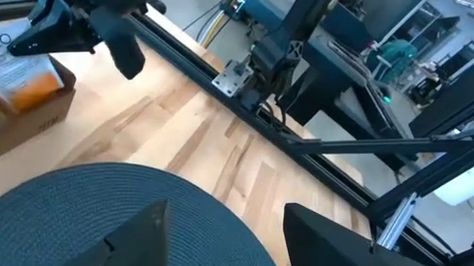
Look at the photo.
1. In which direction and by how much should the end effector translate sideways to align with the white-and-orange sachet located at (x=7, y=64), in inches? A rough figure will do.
left by 8
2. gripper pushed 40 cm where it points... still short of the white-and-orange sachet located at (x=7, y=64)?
No.
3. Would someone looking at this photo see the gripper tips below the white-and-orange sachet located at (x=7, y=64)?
Yes.
